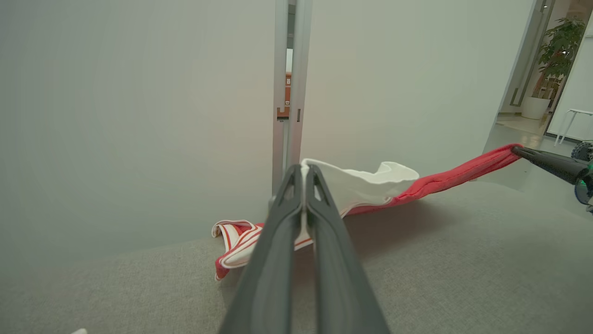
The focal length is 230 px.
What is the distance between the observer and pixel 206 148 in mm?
557

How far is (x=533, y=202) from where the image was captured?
49.7 centimetres

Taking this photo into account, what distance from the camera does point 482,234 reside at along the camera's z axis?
36.3cm

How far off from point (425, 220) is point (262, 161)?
0.409 m

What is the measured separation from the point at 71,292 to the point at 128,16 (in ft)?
1.504

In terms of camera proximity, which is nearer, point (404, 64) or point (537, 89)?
point (404, 64)

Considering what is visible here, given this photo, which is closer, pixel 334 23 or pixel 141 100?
pixel 141 100

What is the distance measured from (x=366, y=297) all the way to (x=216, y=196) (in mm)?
608

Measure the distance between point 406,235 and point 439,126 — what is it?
67.6 cm

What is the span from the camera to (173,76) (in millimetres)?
475

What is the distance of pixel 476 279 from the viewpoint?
0.898 feet

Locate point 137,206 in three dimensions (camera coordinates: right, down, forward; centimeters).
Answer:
(-38.6, 11.5, 54.2)

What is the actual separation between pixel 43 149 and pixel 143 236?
0.944 ft

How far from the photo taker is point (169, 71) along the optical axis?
46.9 centimetres

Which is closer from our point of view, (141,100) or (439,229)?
(439,229)

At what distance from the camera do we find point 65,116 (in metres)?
0.426

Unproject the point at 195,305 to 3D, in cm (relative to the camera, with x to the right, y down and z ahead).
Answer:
(-10.3, 15.0, 22.7)

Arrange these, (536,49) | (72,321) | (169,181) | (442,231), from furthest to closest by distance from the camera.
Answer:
1. (536,49)
2. (169,181)
3. (442,231)
4. (72,321)

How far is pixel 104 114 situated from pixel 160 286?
394 millimetres

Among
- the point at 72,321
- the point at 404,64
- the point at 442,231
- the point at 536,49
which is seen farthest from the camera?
the point at 536,49

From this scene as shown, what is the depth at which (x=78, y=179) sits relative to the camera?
1.552 ft

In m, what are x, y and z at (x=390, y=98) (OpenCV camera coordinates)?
(0.296, -0.192, 0.710)

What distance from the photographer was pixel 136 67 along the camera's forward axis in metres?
0.445
